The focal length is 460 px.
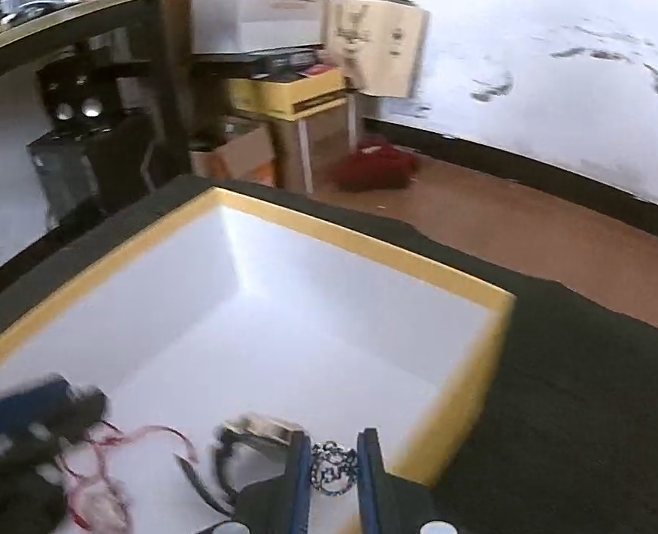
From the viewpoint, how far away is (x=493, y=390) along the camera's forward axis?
31.7 centimetres

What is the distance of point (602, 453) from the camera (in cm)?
26.3

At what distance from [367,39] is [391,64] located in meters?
0.117

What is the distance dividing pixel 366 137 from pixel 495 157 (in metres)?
0.459

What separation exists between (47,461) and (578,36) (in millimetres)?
1510

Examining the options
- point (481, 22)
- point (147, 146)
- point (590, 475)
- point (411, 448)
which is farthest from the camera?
point (481, 22)

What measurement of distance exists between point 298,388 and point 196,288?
0.408ft

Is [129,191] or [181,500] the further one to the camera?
[129,191]

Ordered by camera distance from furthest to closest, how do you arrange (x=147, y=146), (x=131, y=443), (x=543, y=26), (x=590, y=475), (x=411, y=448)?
(x=543, y=26) → (x=147, y=146) → (x=131, y=443) → (x=590, y=475) → (x=411, y=448)

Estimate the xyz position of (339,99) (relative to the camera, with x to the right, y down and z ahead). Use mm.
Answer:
(31, -517, 1354)

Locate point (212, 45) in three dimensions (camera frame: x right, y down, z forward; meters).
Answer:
(-0.333, -0.653, 1.202)

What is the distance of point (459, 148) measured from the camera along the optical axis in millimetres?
1578

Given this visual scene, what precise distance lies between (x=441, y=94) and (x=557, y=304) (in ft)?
4.294

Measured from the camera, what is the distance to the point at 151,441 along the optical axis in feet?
0.967

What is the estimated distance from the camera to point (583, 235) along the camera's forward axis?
125.4cm

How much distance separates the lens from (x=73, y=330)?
286mm

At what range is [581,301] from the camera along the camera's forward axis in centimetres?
39.1

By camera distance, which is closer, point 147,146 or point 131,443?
point 131,443

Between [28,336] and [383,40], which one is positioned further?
[383,40]

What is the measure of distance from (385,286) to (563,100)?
1307 mm

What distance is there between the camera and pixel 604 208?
4.363 ft

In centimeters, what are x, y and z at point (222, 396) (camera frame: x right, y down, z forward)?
(-7.9, 9.4, 32.5)

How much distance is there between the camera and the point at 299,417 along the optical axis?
0.307 m
